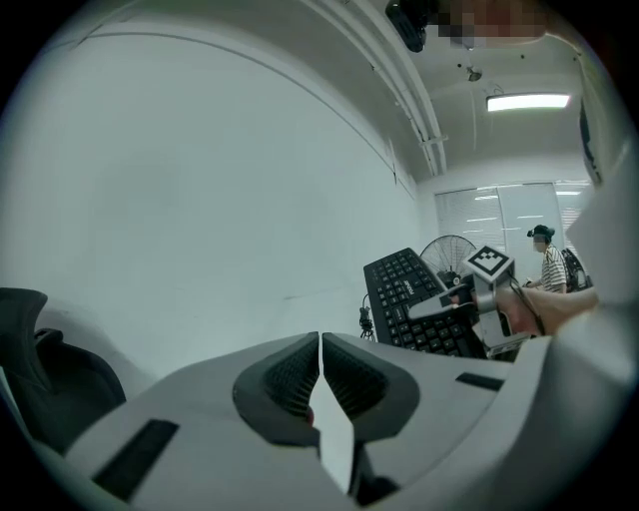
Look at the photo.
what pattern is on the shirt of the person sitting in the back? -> it has dark and light stripes.
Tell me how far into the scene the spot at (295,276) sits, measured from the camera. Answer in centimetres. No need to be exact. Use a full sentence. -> The image puts the spot at (295,276) at a depth of 52 cm.
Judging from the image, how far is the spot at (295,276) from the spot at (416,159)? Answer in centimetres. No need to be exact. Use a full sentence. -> The Euclidean distance from the spot at (295,276) to the spot at (416,159) measures 292 cm.
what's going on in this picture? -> it's a fisheye gripper view of a white-walled room, with another gripper at a black keyboard on the right and someone sitting in the background.
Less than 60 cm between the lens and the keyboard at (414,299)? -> Yes
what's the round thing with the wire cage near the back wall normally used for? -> it's a fan, used to blow air and cool people down.
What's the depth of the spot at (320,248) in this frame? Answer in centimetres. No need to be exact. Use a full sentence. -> From where the picture was taken, the spot at (320,248) is about 61 cm away.
